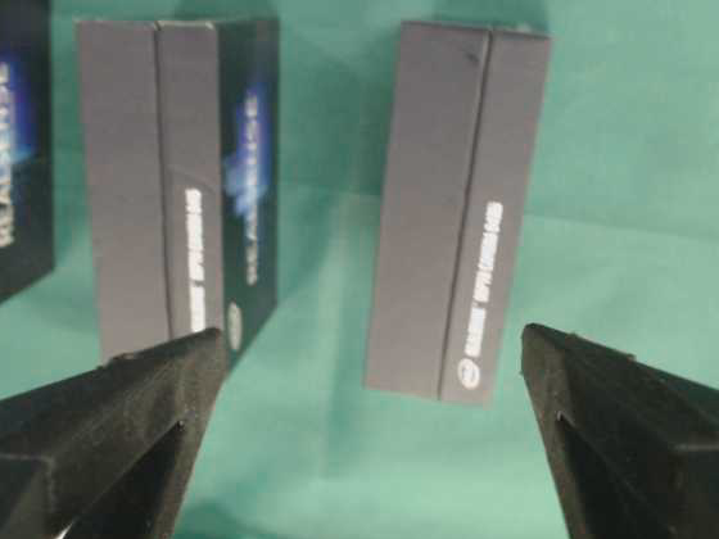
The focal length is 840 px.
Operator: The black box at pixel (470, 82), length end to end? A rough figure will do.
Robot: 0.14 m
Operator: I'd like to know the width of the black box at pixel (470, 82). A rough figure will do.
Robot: 0.05 m
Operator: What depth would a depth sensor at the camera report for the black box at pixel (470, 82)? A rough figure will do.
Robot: 0.29 m
